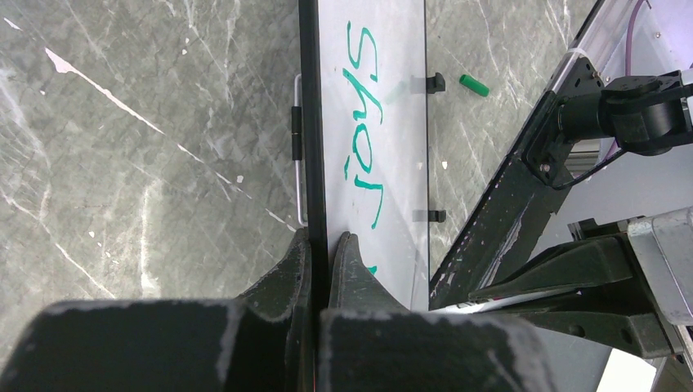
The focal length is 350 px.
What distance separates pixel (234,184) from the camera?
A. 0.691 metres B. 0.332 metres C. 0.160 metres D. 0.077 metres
B. 0.332 metres

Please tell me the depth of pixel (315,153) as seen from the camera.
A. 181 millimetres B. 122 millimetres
B. 122 millimetres

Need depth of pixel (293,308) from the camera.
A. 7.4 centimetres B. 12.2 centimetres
A. 7.4 centimetres

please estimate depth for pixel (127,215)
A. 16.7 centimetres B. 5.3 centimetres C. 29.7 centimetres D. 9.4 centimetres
C. 29.7 centimetres

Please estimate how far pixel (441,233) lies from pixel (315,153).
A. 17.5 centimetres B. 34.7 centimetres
B. 34.7 centimetres

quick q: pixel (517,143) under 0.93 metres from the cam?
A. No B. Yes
B. Yes

